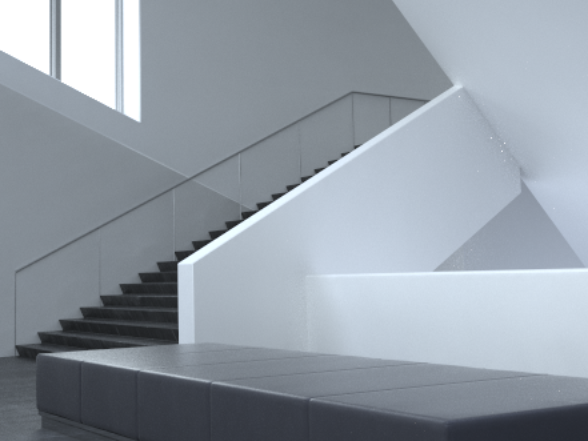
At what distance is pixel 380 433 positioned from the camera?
5.08m

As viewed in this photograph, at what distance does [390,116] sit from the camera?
24.5 metres

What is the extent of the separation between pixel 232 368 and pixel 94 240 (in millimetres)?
12299

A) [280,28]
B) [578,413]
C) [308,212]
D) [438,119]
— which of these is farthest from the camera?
[280,28]

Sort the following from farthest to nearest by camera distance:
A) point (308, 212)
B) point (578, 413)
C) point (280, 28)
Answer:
1. point (280, 28)
2. point (308, 212)
3. point (578, 413)

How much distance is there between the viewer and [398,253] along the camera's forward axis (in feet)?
50.4

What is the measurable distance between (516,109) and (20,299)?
807cm

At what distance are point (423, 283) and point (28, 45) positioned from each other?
10.3 meters

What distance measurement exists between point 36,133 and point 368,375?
1310 cm

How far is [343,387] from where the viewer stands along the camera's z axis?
20.0 feet

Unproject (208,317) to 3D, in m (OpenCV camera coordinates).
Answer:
(-0.88, 1.00, 12.55)

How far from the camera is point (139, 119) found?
66.3 feet

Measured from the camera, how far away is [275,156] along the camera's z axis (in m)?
22.3

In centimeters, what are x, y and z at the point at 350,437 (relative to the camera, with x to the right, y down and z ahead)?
(25, 95, 531)

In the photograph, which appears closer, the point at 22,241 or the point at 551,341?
the point at 551,341

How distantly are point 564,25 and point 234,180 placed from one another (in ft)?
31.3

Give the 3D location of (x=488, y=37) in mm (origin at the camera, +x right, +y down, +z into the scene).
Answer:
(2476, -2318, 14804)

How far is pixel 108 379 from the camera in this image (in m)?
8.18

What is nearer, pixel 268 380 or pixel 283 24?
pixel 268 380

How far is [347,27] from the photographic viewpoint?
23.8m

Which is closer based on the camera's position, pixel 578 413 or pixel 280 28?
pixel 578 413

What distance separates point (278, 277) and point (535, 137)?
16.9 feet

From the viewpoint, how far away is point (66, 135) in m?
19.2
